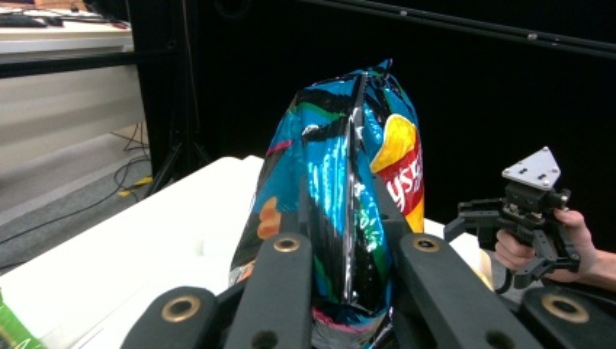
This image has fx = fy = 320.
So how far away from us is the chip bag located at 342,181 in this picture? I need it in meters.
0.089

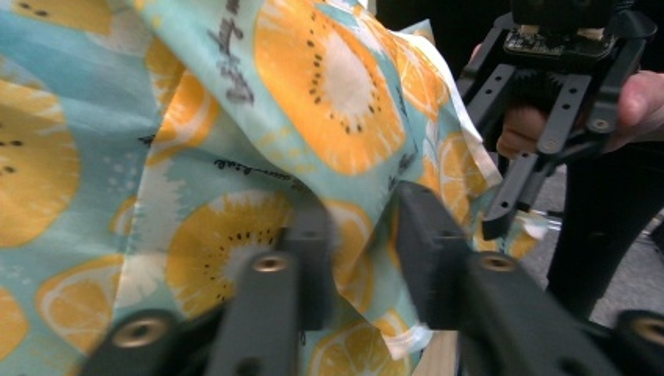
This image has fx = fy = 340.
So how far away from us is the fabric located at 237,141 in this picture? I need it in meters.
0.075

